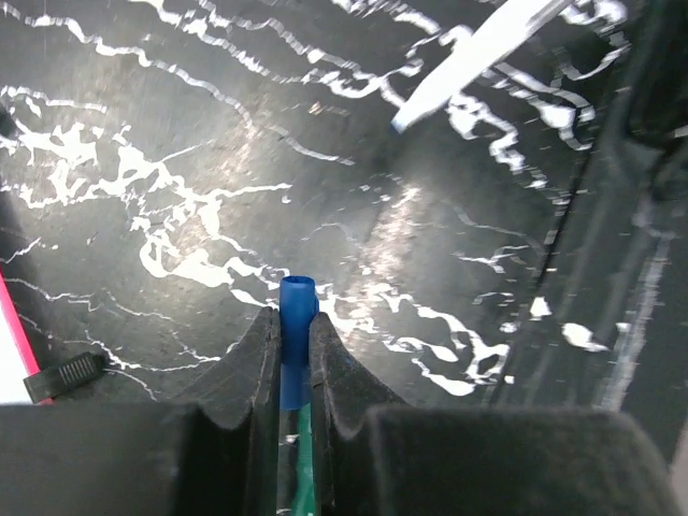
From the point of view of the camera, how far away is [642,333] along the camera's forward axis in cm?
30.2

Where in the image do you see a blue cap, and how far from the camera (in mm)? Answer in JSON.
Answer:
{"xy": [297, 296], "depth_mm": 137}

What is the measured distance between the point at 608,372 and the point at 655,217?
10.2cm

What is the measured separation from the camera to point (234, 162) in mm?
259

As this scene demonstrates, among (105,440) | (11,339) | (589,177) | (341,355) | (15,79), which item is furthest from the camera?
(589,177)

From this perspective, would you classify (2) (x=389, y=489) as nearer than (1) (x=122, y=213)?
Yes

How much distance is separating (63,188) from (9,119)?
48 mm

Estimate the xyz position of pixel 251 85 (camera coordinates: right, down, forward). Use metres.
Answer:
(-0.054, -0.099, 0.264)

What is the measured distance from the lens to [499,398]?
11.15 inches

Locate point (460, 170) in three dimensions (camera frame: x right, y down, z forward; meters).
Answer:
(0.069, -0.052, 0.286)

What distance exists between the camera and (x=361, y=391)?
81 mm

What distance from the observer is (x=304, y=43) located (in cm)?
27.2

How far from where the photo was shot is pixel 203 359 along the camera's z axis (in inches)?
9.74

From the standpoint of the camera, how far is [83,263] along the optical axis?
0.238 m

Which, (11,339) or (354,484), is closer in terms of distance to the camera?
(354,484)

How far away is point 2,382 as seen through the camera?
0.194 meters

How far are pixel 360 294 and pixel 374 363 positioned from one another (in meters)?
0.040

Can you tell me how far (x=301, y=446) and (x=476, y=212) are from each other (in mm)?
168
